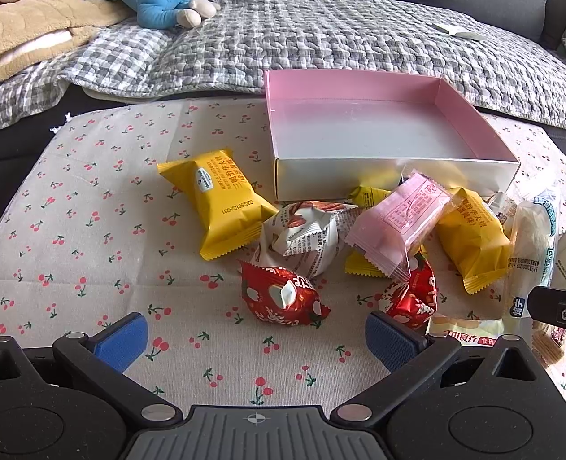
**Question:** In the actual world, the grey-checked quilt at <324, 37> is how far from the red candy at <280, 295>? Round it.
**Answer:** Around 43 cm

**Question:** Could you check which is nearer to the camera, the bare pink box at <383, 135> or the pink wrapper at <401, 221>?
**Answer:** The pink wrapper

**Question:** From this vantage point, how far off is the point at <108, 206>? Round it.
**Answer:** Around 30 cm

**Question:** how far apart the bare pink box at <383, 135> and the pink-lined box at <369, 86>
Round it.
**Answer:** Around 9 cm

**Question:** Measure the straight-line distance from the point at <108, 206> to the pink wrapper at <401, 221>. Round it.
**Answer:** Around 27 cm

